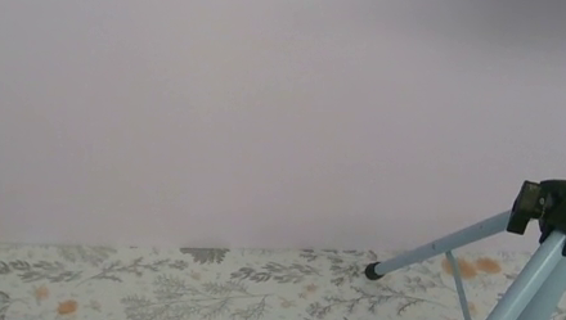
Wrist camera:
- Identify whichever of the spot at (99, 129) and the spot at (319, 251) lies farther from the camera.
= spot at (319, 251)
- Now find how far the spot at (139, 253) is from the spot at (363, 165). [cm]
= 28.0
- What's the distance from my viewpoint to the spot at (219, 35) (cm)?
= 54.2
